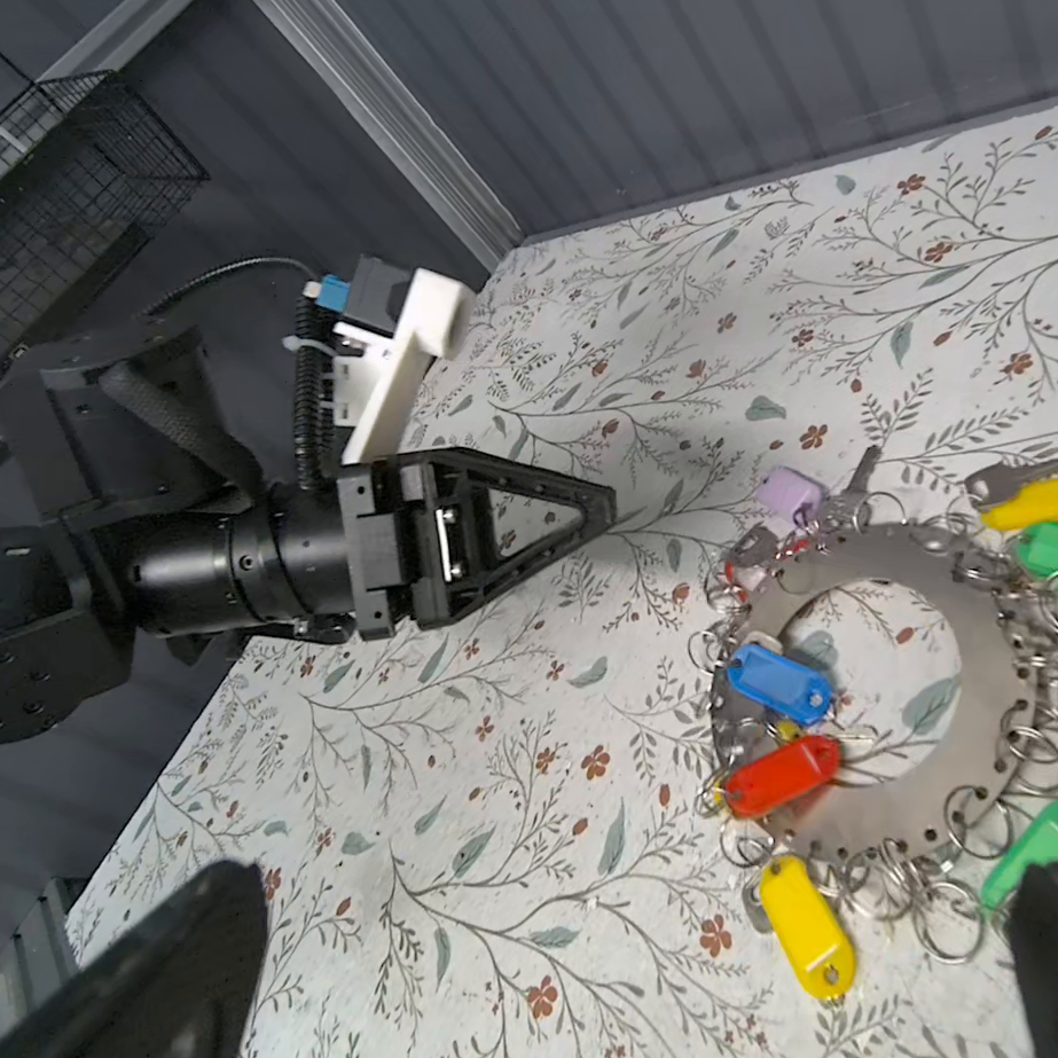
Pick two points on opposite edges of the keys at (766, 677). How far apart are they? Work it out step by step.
Physical size ≈ 5.2 cm
Opposite edges: (730, 661), (832, 708)
Size in pixels = √((832 - 730)² + (708 - 661)²) = 112 px
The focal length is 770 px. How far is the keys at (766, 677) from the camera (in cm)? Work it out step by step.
Depth = focal length × physical size / size in pixels = 770 × 5.2 / 112 = 35.8 cm
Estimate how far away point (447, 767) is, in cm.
45.6
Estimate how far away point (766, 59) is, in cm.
58.8
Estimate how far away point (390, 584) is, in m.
0.296
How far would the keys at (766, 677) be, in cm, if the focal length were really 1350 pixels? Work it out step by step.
Depth = focal length × physical size / size in pixels = 1350 × 5.2 / 112 = 62.7 cm
